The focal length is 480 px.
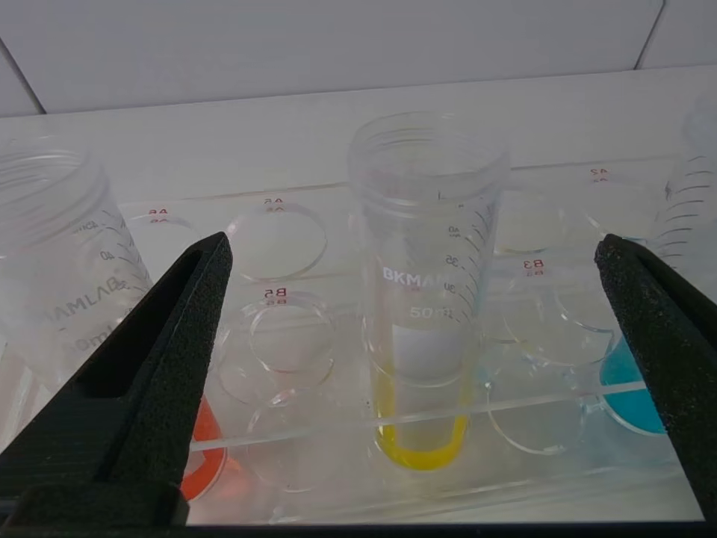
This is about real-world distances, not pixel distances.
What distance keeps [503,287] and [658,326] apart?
0.123 m

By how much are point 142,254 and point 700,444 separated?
226mm

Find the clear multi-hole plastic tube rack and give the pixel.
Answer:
[293, 426]

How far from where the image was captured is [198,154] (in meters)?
0.276

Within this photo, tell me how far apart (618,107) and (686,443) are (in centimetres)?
27.0

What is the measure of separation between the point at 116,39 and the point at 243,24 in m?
0.072

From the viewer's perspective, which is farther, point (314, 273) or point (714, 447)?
point (314, 273)

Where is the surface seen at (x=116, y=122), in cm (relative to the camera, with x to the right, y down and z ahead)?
(-14.5, -8.8, 29.4)

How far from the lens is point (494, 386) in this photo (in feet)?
0.608

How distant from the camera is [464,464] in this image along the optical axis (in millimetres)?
170

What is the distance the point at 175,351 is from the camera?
0.289 ft

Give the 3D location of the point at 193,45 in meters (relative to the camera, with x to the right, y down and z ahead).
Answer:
(-0.096, -0.130, 0.282)

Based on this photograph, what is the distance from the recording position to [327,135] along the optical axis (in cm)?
28.4

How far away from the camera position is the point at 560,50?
301 millimetres

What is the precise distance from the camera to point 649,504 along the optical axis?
161mm

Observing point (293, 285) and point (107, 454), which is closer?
point (107, 454)

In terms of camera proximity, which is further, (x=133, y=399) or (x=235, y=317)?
(x=235, y=317)

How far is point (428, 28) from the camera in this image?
0.928ft
